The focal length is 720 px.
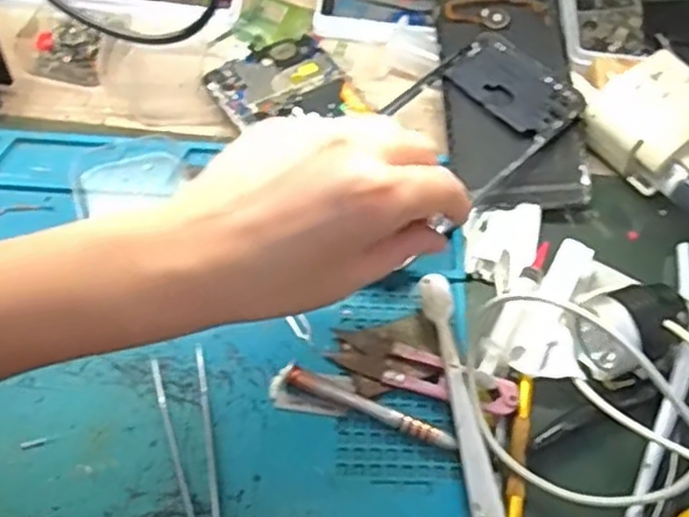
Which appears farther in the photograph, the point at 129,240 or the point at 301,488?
the point at 301,488

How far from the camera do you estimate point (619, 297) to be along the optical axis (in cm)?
37.1

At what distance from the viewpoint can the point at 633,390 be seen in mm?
370

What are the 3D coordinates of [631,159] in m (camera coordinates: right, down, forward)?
(0.176, -0.060, 0.436)

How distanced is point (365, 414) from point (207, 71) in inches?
9.30

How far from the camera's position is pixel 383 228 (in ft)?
0.948

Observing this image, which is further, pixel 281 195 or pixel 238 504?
pixel 238 504

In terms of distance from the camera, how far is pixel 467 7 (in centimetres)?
47.6

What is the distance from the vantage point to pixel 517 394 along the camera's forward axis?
0.363 m

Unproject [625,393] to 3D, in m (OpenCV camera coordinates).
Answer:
(0.147, 0.071, 0.370)

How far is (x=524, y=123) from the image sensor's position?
43.8 cm

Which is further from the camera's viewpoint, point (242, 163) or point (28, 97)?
point (28, 97)

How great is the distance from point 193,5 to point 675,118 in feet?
1.063

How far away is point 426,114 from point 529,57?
0.245 feet

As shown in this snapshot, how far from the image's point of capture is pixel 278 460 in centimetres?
35.2

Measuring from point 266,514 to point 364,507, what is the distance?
0.046 m

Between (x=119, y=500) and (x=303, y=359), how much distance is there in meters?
0.110

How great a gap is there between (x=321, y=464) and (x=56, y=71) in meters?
0.306

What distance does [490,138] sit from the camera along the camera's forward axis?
44.2 cm

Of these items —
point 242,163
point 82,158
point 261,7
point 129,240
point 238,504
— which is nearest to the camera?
point 129,240

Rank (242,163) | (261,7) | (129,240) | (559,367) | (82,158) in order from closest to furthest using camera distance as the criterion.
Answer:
(129,240) → (242,163) → (559,367) → (82,158) → (261,7)

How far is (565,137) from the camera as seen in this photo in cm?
43.7

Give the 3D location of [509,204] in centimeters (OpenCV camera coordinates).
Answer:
(9.8, -3.2, 42.6)
